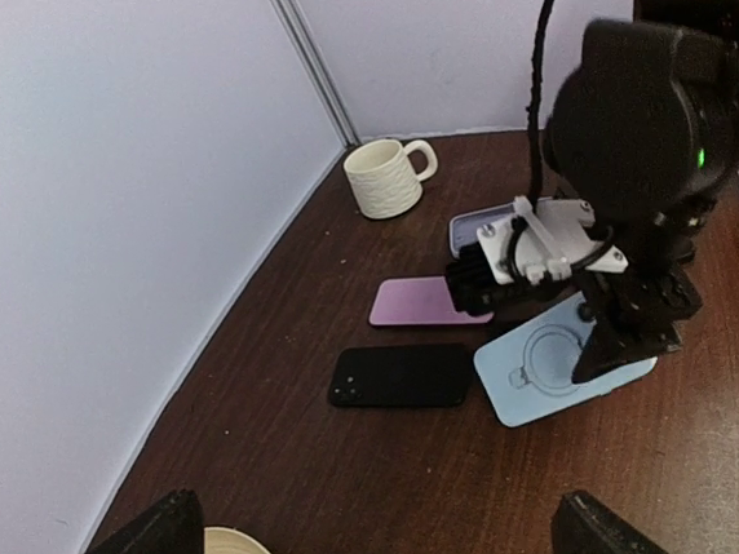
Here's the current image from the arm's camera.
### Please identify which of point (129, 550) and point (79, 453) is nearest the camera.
Point (129, 550).

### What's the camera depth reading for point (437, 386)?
411 millimetres.

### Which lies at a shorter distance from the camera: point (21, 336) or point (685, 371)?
Point (685, 371).

